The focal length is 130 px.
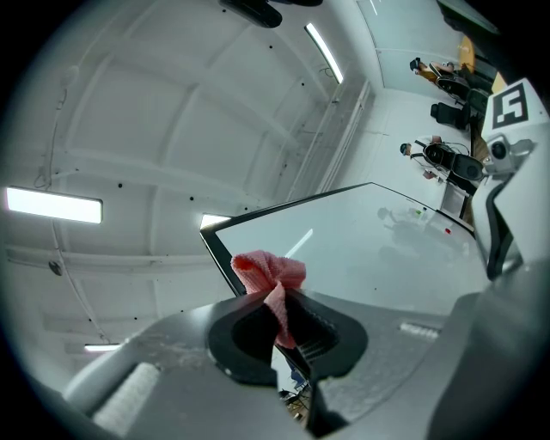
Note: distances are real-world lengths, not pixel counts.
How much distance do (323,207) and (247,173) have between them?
2.230 metres

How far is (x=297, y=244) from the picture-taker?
0.186m

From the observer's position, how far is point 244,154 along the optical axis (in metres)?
2.064

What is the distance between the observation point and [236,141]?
1.865 meters

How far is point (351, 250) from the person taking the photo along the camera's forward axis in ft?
0.586

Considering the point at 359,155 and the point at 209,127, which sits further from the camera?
the point at 359,155

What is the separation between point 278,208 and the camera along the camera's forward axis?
28.6 centimetres

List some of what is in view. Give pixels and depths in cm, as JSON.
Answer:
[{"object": "pink cloth", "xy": [267, 278], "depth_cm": 10.4}]

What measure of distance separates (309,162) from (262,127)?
1272 millimetres

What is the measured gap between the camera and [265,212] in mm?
265

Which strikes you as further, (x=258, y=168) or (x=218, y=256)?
(x=258, y=168)

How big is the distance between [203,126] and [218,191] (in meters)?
1.019

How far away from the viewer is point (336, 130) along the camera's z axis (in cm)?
247.4

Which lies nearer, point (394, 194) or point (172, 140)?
point (394, 194)

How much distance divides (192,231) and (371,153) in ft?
12.594

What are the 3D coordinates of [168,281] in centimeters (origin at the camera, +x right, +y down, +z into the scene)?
(-195.5, 105.1, 180.7)

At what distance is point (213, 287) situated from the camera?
2543mm

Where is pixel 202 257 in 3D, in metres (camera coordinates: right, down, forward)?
(-1.341, 0.620, 2.106)
